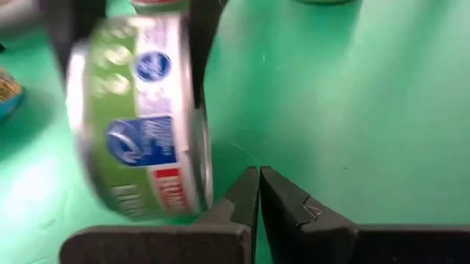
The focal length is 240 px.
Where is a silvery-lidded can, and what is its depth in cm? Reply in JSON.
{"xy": [139, 125], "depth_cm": 6.4}
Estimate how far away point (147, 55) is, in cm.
6.8
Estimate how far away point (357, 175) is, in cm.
12.6
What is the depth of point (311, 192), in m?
0.12
